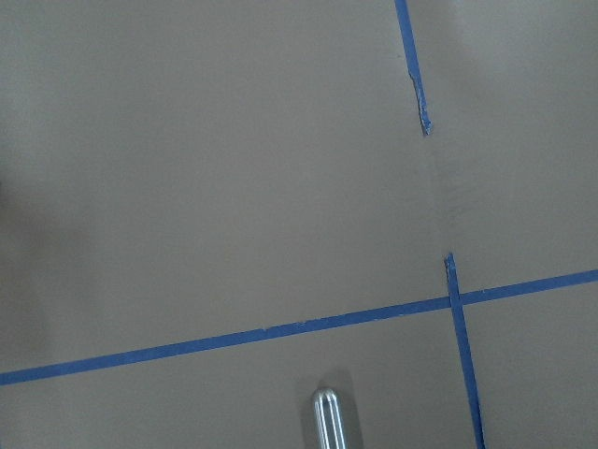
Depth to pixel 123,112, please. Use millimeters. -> approx. 377 millimeters
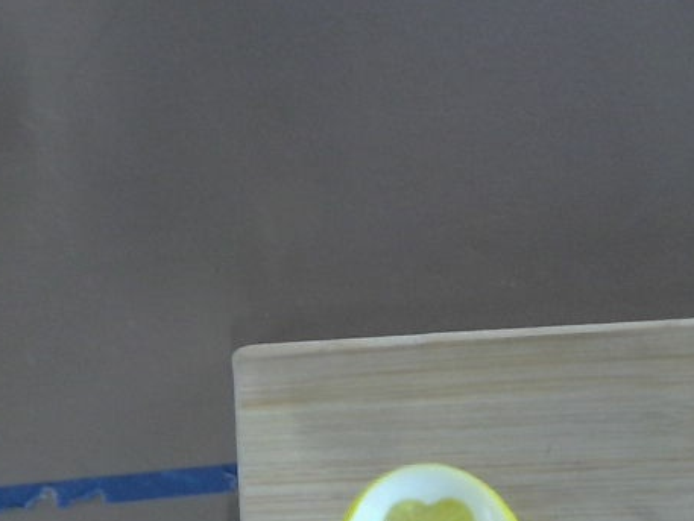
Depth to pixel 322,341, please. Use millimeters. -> approx. 245 millimeters
